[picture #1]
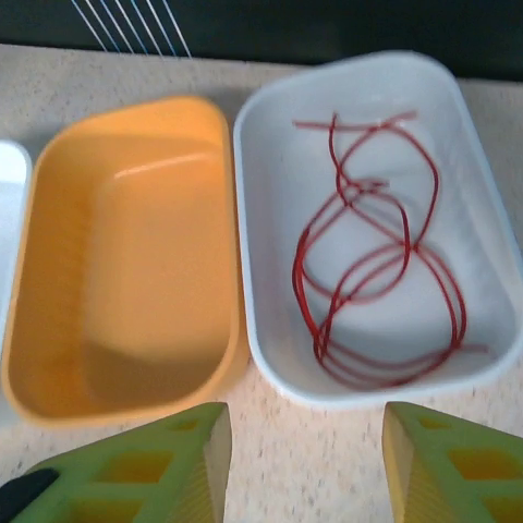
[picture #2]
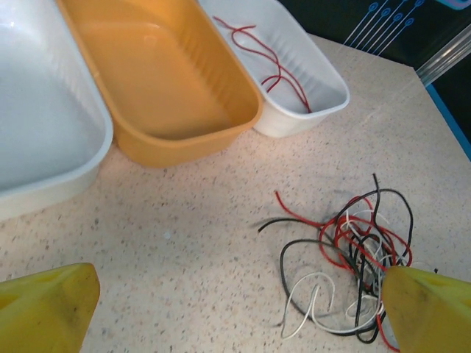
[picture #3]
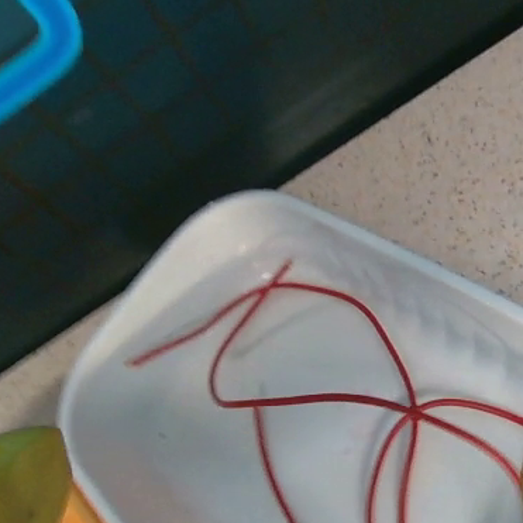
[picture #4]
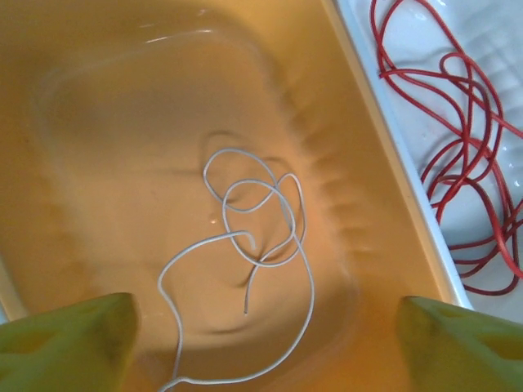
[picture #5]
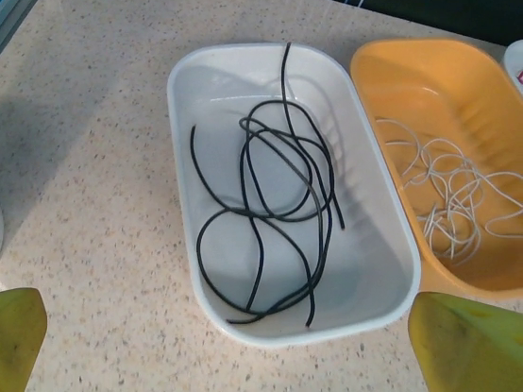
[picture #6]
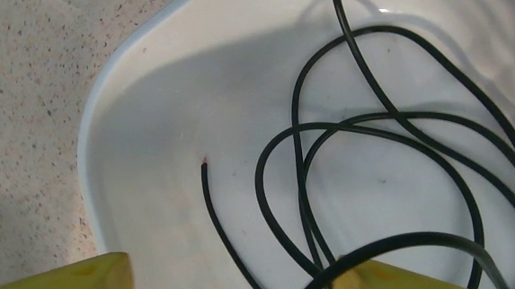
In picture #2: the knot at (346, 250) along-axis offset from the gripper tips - 20.5 centimeters
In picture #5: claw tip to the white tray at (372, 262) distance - 24.4 centimeters
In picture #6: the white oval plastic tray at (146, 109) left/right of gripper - left
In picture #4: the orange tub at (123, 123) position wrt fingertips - 7.9 centimeters left, 2.9 centimeters up and 10.3 centimeters forward
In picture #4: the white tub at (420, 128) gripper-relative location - 11.3 centimeters right, 1.1 centimeters up and 16.5 centimeters forward
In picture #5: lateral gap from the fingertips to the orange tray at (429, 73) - 21.9 centimeters right
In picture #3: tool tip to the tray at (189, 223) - 20.9 centimeters
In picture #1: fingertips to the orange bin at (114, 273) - 31.3 centimeters
